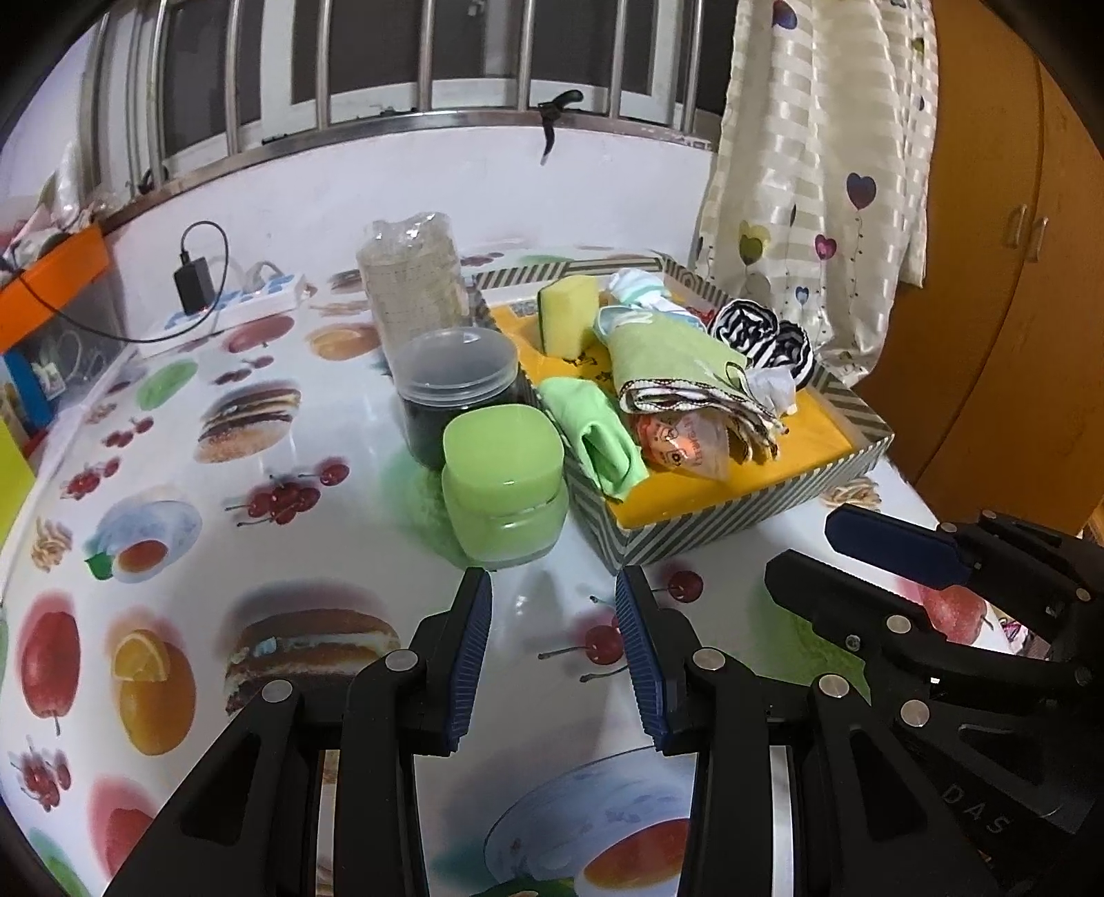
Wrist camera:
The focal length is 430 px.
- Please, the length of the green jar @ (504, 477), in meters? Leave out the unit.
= 0.073
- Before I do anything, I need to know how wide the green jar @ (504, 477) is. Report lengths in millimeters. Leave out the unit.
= 50
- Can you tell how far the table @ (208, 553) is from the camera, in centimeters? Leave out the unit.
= 18.4
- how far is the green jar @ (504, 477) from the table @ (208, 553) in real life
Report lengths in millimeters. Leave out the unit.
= 188
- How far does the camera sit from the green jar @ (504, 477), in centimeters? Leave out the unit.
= 16.1
